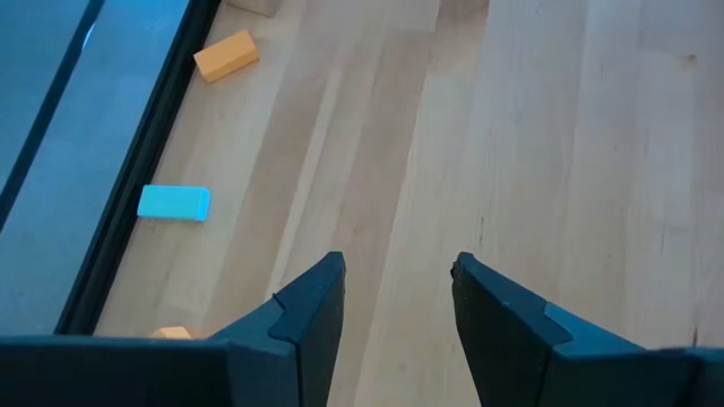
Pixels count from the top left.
Q: What's the distance to point column 63, row 253 from the camera position? Reply in plain English.
A: The distance from the camera to point column 63, row 253 is 34.4 cm.
Q: What's the as-the-crow-flies distance from point column 692, row 344 to point column 519, row 261? Reply in plain English.
A: The distance separating point column 692, row 344 and point column 519, row 261 is roughly 13.4 cm.
Q: Compute the depth of point column 519, row 261 in camera coordinates. Reply in plain English.
A: Along the camera's viewing axis, point column 519, row 261 is 30.0 cm out.
Q: What is the true 3D distance from point column 570, row 48 to point column 591, row 244? Reply in plain English.
A: From point column 570, row 48 to point column 591, row 244 it is 19.0 cm.
Q: Which is at a greater distance from the camera, point column 129, row 117 or point column 692, row 344? Reply in plain English.
A: As for point column 129, row 117 and point column 692, row 344, the farther away is point column 129, row 117.
Q: Point column 129, row 117 from point column 63, row 253, distance? Reply in plain English.
A: Point column 129, row 117 and point column 63, row 253 sit about 14.9 cm from each other.
